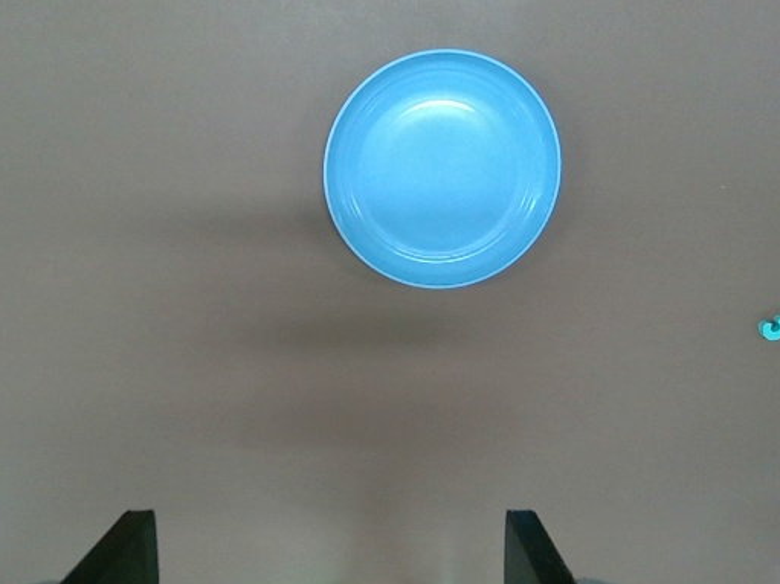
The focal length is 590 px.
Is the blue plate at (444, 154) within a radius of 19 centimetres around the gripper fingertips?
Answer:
no
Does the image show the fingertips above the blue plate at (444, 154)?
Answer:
no
